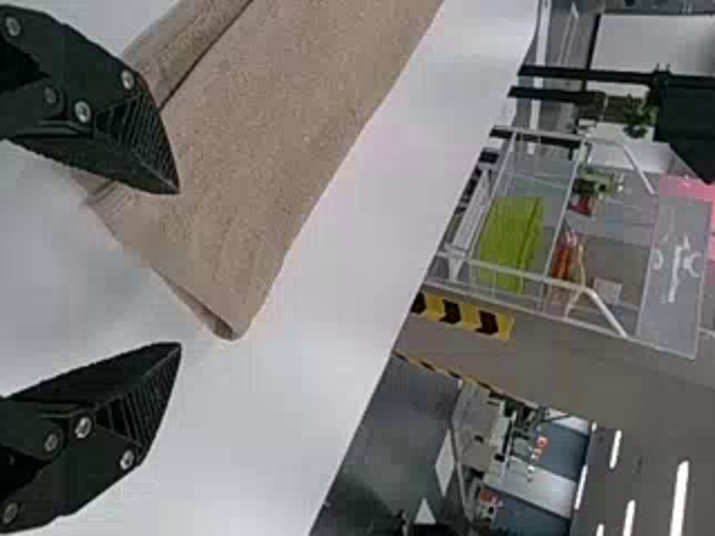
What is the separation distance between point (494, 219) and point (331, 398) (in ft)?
4.901

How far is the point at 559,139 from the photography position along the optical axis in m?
2.103

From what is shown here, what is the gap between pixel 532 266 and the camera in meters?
1.848

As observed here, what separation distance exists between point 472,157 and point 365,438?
294.3 cm

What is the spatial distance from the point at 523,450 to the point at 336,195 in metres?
13.047

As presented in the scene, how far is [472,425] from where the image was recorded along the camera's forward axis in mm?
6977

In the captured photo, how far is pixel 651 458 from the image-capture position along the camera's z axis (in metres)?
7.163

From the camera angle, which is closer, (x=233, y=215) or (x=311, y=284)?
(x=233, y=215)

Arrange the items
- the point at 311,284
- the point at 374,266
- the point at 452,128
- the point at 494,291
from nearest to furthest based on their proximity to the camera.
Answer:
the point at 311,284
the point at 374,266
the point at 452,128
the point at 494,291

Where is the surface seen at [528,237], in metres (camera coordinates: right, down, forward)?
(0.636, -0.112, 1.808)

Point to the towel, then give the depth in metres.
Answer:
[287,121], 0.348 metres

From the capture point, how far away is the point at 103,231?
0.249 metres

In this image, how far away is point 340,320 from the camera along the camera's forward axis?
53.7 cm

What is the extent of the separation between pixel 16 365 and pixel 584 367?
246.6 centimetres

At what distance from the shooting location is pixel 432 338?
2.773 m

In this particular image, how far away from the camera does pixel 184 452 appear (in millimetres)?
352

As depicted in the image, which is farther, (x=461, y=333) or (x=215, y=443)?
(x=461, y=333)

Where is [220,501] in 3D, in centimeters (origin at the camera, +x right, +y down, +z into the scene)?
(-11.7, 19.8, 40.9)
